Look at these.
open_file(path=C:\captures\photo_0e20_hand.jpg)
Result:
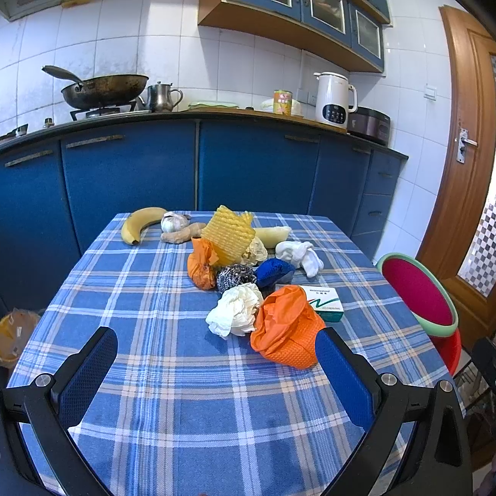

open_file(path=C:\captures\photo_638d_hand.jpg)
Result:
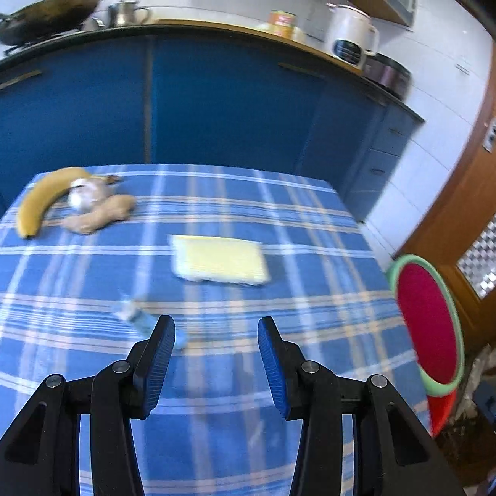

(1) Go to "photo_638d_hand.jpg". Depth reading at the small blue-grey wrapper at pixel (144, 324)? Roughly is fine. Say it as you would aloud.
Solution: seven inches
